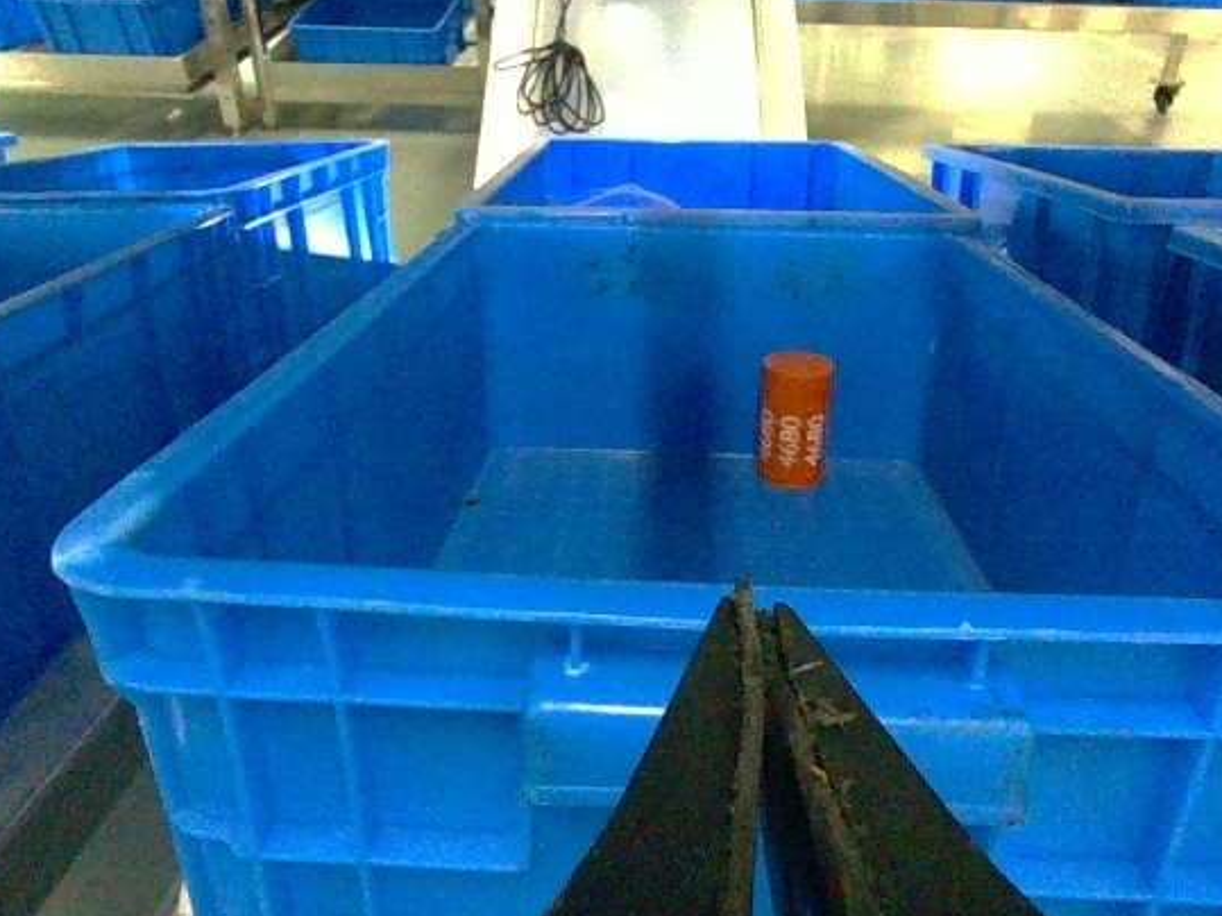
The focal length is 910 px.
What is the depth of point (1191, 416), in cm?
30.3
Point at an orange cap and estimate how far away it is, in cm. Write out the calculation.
Position in the image: (794, 377)
Endpoints: (790, 486), (799, 352)
Size in pixels = √((799 − 790)² + (486 − 352)²) = 134 px
True size ≈ 8.5 cm
Distance from the camera = focal length × true size / size in pixels = 910 × 8.5 / 134 = 57.7 cm
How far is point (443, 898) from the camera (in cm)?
22.4
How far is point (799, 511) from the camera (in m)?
0.564
